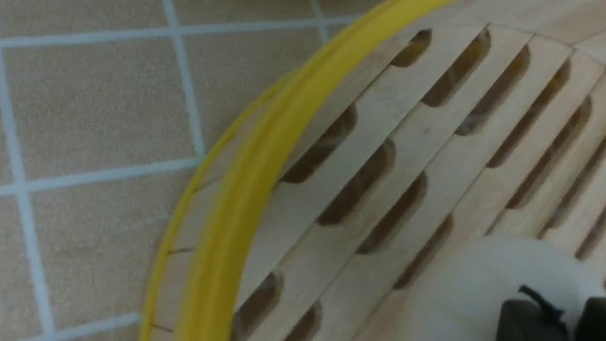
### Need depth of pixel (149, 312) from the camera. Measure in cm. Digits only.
17.3

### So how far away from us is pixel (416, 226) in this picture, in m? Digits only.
0.186

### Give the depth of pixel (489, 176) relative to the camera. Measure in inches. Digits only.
7.8

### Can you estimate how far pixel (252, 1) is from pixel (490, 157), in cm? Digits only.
9.1

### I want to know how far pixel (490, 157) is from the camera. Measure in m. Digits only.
0.200

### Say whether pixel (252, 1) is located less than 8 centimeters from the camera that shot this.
No.

